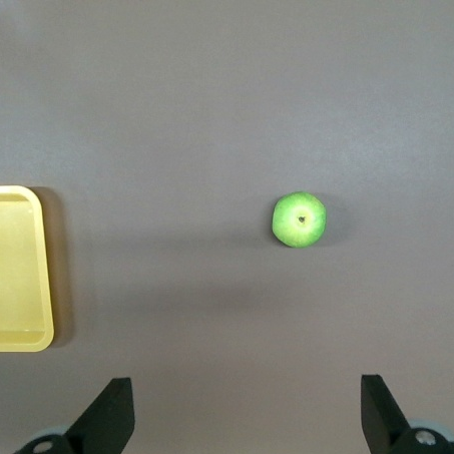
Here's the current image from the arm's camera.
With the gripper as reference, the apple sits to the right.
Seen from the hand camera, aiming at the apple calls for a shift up.
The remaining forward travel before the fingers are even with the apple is 37.3 cm.
